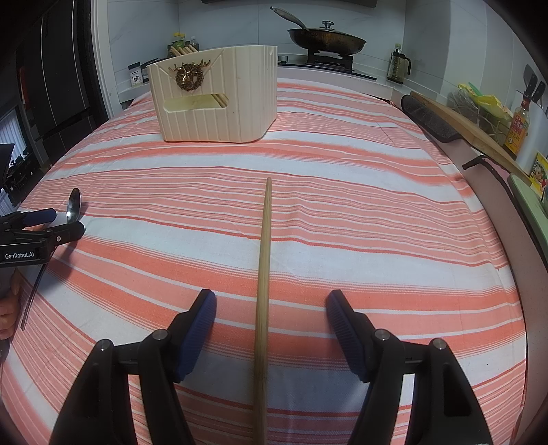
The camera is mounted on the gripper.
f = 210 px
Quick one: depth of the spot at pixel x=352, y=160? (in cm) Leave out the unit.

21.9

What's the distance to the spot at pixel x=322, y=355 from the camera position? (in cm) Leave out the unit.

10.0

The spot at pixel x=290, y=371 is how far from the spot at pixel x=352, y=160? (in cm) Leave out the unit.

21.9

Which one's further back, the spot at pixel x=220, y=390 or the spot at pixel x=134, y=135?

spot at pixel x=134, y=135

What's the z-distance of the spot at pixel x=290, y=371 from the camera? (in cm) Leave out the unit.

9.5

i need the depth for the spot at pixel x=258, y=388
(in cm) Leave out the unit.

8.8

